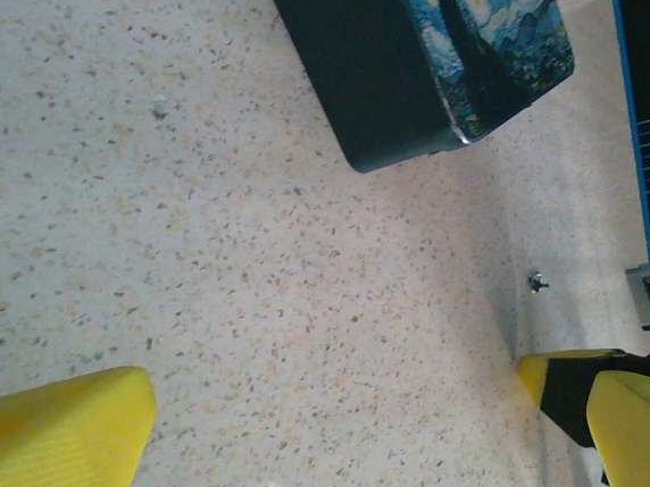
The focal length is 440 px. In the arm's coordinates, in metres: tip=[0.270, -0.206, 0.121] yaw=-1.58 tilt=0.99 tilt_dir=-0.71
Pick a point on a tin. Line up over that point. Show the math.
Tin: pixel (443, 49)
Where the gripper would land: (171, 361)
Gap right in the picture ≈ 0.076 m
Gap up in the picture ≈ 0.135 m
Picture right, in the arm's axes = (cos(yaw), sin(yaw)) = (cos(-1.58), sin(-1.58)) = (-0.009, -1.000)
Picture up, in the arm's axes = (-sin(yaw), cos(yaw)) = (1.000, -0.009)
Move = gap right · picture right + gap up · picture up = 0.076 · (-0.009, -1.000) + 0.135 · (1.000, -0.009) = (0.134, -0.077) m
Goal = tip + move = (0.270, -0.206) + (0.134, -0.077) = (0.404, -0.283) m
Distance to move = √(0.134² + (-0.077)²) = 0.155 m
Lined up to begin with (within 0.02 m)? 0.155 ≥ 0.02, so no
